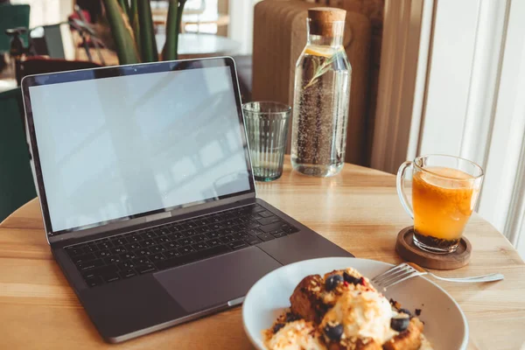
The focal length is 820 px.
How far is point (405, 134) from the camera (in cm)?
137.2
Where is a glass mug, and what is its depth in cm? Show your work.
Pixel: (440, 199)
Edge pixels: (434, 252), (444, 156)
Size in the image = sqrt((444 - 434)**2 + (252 - 156)**2) = 97 px
True size ~ 11.8 cm
Depth = focal length * true size / size in the image = 820 * 11.8 / 97 = 99.8 cm
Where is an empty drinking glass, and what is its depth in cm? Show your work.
Pixel: (267, 137)
Edge pixels: (265, 101), (268, 180)
Size in the image = sqrt((268 - 265)**2 + (180 - 101)**2) = 79 px
True size ~ 12.0 cm
Depth = focal length * true size / size in the image = 820 * 12.0 / 79 = 124.6 cm
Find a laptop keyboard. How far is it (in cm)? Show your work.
Pixel: (175, 243)
Edge pixels: (75, 264), (292, 226)
Size in the image = sqrt((292 - 75)**2 + (264 - 226)**2) = 220 px
True size ~ 27.0 cm
Depth = focal length * true size / size in the image = 820 * 27.0 / 220 = 100.6 cm
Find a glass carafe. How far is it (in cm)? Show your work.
Pixel: (321, 97)
Edge pixels: (316, 174), (326, 8)
Size in the image = sqrt((326 - 316)**2 + (174 - 8)**2) = 166 px
True size ~ 25.0 cm
Depth = focal length * true size / size in the image = 820 * 25.0 / 166 = 123.5 cm
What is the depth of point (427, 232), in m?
1.013
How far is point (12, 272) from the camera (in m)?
0.959
